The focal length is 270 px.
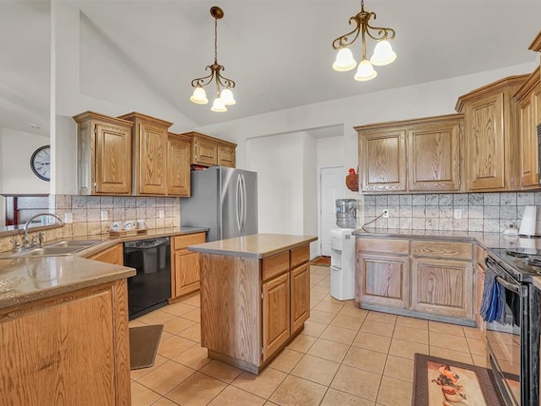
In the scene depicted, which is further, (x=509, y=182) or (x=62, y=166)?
(x=62, y=166)

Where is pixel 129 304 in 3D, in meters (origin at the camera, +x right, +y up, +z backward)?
(-1.45, -1.05, -2.83)

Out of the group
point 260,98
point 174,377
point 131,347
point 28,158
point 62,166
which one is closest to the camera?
point 174,377

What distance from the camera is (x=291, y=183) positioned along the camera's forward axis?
5337 millimetres

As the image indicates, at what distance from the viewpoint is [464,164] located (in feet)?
9.08

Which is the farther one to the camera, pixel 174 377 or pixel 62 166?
pixel 62 166

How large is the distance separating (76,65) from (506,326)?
4.36 metres

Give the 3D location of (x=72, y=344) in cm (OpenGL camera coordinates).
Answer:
(-84, -60, -117)

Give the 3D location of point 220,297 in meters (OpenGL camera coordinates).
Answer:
(-0.38, -0.71, -2.04)

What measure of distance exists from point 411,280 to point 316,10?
293 centimetres

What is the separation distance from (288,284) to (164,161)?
234 centimetres

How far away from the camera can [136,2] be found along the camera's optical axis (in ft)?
9.31

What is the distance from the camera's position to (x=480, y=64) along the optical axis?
2887mm

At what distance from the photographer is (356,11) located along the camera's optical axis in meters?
2.62

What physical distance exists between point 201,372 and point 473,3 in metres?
3.80

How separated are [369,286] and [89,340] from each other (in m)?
2.60

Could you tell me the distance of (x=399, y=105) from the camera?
3.42 m

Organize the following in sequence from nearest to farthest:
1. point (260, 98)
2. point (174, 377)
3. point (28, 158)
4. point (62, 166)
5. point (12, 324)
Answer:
point (12, 324)
point (174, 377)
point (62, 166)
point (260, 98)
point (28, 158)

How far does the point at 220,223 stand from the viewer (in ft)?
12.1

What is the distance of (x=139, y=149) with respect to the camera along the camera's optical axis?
3210mm

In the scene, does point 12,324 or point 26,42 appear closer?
point 12,324

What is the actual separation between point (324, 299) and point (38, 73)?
488 cm

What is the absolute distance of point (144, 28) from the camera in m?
3.14
